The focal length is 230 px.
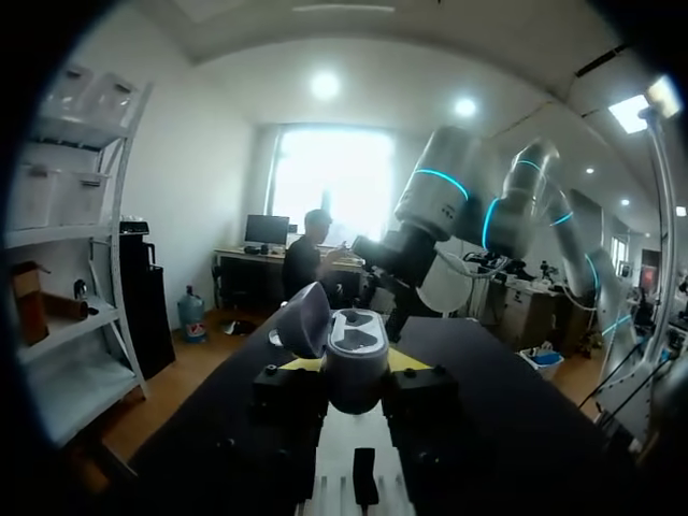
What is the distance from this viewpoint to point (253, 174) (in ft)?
9.09

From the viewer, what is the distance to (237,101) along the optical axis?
1.92m

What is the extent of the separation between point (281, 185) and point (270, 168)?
299 mm

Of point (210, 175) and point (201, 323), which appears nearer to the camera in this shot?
point (201, 323)

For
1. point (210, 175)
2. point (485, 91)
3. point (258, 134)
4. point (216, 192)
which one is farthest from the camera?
point (258, 134)

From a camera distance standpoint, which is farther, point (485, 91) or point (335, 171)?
point (335, 171)

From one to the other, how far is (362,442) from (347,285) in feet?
7.09

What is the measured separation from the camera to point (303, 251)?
1585 millimetres

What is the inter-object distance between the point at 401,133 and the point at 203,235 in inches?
108.65

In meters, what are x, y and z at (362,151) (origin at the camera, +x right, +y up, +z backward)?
(0.112, 1.481, -2.736)

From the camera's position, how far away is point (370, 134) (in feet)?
8.83

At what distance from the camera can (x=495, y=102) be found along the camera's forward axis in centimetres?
158.5

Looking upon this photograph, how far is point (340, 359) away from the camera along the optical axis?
81 millimetres

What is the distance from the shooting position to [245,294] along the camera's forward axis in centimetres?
189.3

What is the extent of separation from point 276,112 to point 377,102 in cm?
128.1

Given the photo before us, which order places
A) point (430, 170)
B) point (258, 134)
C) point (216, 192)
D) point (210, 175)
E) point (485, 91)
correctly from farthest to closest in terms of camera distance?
point (258, 134) > point (216, 192) > point (210, 175) > point (485, 91) > point (430, 170)

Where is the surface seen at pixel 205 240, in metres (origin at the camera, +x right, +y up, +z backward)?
(-1.584, 0.243, -2.036)

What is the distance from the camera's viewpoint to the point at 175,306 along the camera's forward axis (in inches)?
63.48

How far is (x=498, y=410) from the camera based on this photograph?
0.26m

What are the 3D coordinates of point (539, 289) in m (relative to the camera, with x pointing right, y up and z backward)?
(1.528, -0.220, -1.403)

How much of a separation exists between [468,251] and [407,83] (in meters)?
2.27

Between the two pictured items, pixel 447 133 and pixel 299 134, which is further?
pixel 299 134

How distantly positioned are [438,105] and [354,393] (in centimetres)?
275.7
